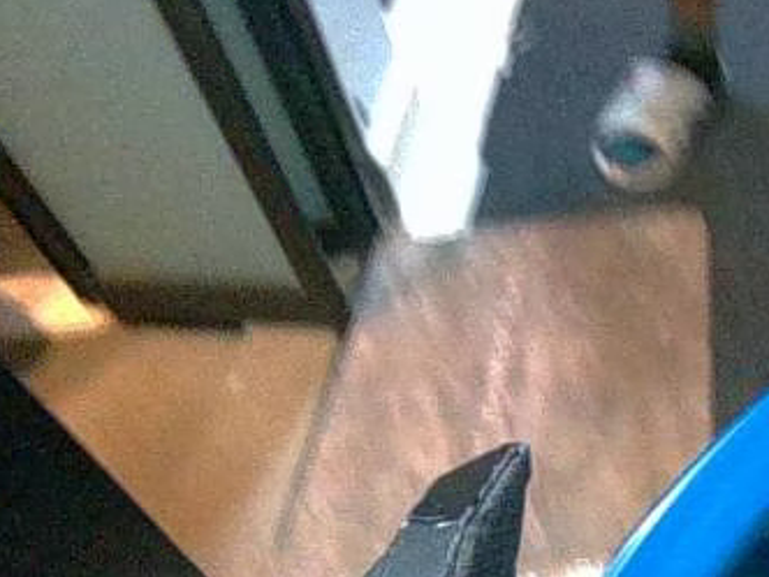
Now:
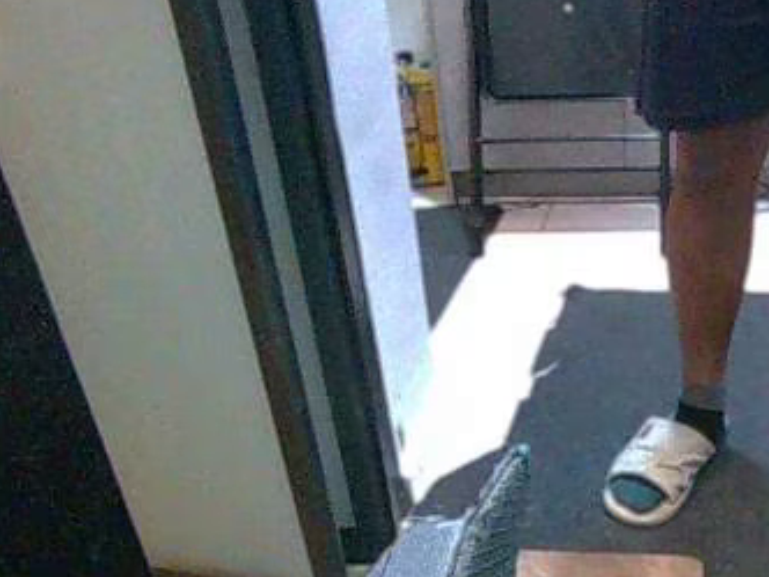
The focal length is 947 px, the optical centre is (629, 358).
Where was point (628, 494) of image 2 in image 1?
[622, 154]
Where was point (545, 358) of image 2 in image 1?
[520, 21]
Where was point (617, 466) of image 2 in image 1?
[607, 127]
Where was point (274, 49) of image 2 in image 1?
out of view
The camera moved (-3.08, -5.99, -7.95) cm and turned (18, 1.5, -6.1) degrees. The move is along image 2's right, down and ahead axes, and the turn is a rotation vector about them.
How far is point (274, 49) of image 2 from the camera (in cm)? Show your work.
Match in image 1: out of view, so can't triangulate
Depth by eye ≈ 86.1 cm
